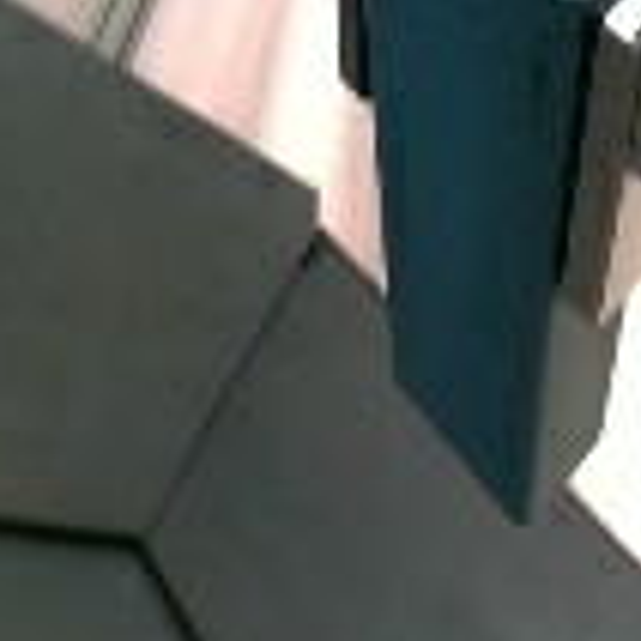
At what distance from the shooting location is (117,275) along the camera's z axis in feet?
1.81

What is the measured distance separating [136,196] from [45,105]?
0.07 meters

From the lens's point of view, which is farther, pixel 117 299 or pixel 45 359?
pixel 117 299

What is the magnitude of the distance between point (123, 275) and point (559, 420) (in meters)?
0.42

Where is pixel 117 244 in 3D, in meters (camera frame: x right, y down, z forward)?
(-0.113, -0.032, 0.554)

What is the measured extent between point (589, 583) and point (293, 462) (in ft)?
0.59

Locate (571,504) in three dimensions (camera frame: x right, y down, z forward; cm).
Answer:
(14.2, 7.8, 52.1)

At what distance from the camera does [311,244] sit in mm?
687

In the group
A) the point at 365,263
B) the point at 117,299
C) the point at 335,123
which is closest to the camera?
the point at 117,299

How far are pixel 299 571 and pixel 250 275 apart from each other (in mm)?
175

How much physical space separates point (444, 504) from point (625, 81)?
1.438ft

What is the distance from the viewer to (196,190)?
0.61 m

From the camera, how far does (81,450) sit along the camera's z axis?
1.703 feet

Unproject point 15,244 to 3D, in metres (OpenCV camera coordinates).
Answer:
(-0.154, -0.029, 0.504)

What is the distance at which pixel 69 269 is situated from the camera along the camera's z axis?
0.53m

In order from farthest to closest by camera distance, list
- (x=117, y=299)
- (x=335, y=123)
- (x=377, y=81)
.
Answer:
(x=335, y=123) > (x=117, y=299) > (x=377, y=81)

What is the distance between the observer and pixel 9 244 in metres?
0.50

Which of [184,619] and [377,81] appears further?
[184,619]

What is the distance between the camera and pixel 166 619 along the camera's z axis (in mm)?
514

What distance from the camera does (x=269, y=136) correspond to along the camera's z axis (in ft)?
2.86

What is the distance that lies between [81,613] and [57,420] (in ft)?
0.26

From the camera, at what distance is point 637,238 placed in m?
0.12

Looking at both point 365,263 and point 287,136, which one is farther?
point 287,136
